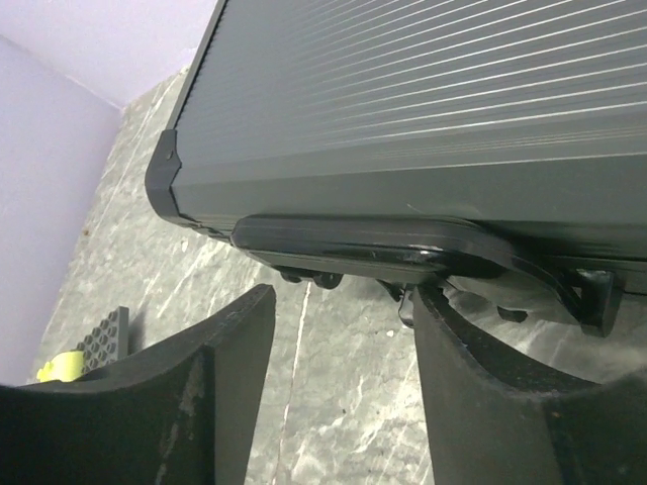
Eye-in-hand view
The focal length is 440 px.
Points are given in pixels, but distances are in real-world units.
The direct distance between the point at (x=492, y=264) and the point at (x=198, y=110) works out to 20 centimeters.
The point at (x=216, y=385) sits 10 centimeters from the camera.
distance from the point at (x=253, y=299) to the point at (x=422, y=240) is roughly 5 centimeters
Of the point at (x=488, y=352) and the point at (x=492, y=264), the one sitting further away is the point at (x=492, y=264).
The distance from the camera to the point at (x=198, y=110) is 25 centimeters.
